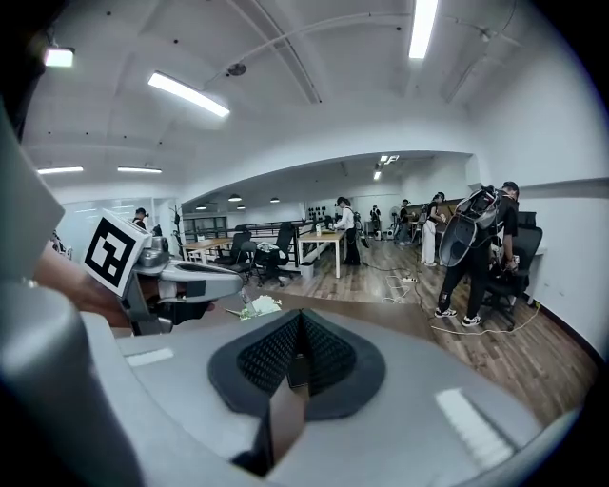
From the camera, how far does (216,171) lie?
3.31 meters

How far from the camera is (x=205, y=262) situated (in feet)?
8.55

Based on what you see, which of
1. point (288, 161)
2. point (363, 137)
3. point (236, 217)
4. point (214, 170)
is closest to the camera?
point (363, 137)

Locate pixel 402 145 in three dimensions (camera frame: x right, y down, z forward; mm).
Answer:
(1629, -1518, 1793)

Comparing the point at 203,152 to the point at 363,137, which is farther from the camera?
the point at 203,152

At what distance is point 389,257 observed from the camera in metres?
3.26

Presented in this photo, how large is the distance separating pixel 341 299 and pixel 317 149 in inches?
97.45

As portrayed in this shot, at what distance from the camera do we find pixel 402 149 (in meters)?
1.82

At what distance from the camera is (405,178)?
4.49 meters

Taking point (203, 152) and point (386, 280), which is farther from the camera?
point (203, 152)

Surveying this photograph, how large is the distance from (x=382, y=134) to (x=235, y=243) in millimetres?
3495

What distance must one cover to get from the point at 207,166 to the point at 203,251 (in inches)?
99.14

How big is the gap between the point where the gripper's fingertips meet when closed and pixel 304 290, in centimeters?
222.2

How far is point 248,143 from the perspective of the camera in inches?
109.90

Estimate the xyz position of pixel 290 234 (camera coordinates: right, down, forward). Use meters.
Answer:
(-0.205, -0.090, 2.673)

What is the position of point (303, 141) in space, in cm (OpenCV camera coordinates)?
(2.7, -182.5, 238.3)

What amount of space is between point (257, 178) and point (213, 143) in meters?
1.91

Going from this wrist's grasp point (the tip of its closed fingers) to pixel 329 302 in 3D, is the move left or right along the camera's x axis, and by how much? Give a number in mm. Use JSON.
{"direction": "right", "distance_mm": 134}

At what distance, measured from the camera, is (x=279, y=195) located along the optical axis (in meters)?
5.05

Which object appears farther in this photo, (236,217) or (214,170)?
(236,217)

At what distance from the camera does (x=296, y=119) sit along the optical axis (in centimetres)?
232.4

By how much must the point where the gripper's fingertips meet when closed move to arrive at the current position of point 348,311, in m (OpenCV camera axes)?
(0.198, 0.241, 0.429)

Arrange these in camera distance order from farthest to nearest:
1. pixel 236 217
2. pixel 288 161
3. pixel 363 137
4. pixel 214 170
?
1. pixel 236 217
2. pixel 214 170
3. pixel 288 161
4. pixel 363 137

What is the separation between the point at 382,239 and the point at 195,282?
5997 millimetres

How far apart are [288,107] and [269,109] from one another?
0.46m

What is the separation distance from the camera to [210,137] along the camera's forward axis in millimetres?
3088

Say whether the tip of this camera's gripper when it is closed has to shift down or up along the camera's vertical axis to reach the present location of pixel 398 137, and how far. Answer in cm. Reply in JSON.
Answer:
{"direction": "up", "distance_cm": 170.8}
